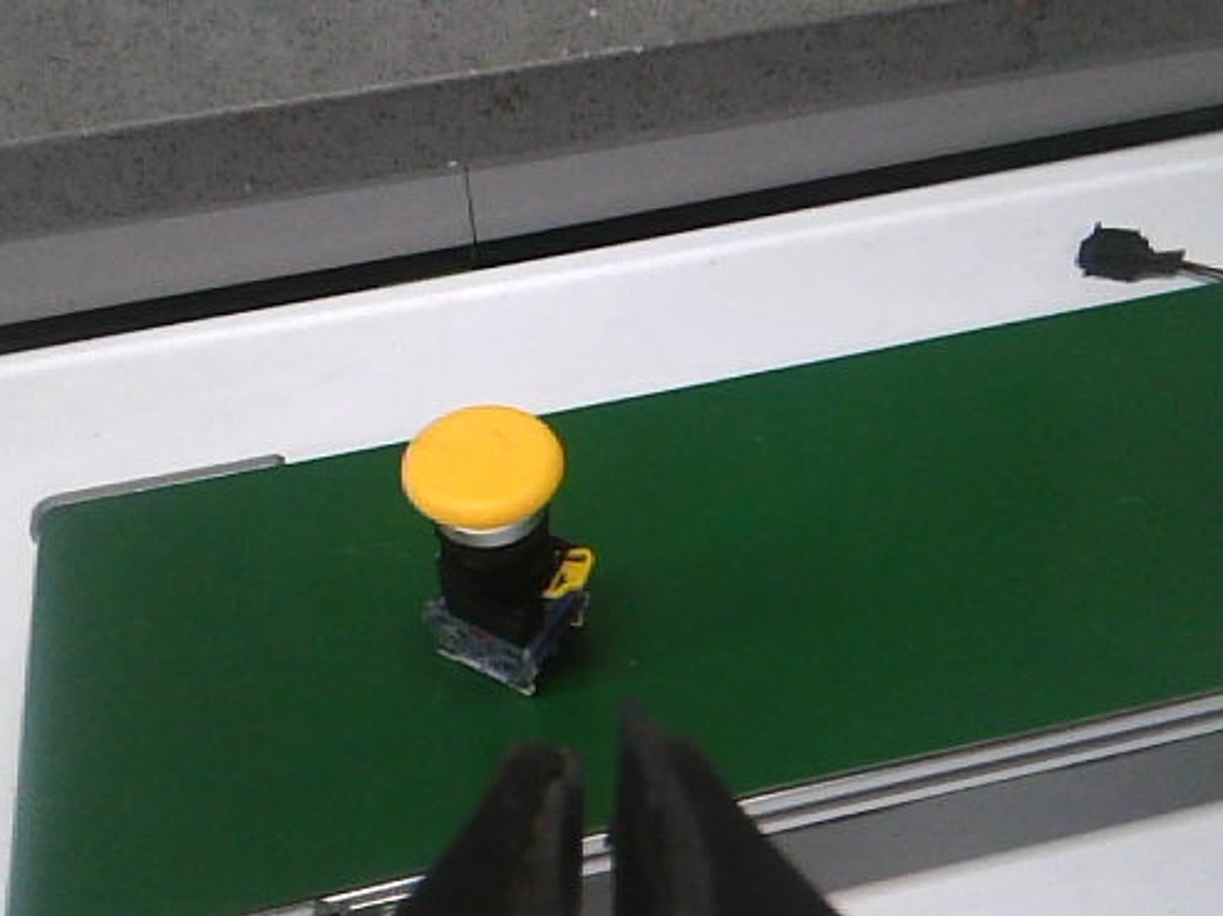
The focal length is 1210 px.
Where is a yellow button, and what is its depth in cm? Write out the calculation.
Position in the image: (482, 470)
Edges: (403, 469), (561, 469)
Size in pixels = 561 - 403 = 158 px
Actual size ~ 3.7 cm
Depth = focal length * actual size / size in pixels = 1210 * 3.7 / 158 = 28.3 cm
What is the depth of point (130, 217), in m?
0.501
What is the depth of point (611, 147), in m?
0.527
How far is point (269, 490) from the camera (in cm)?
38.4
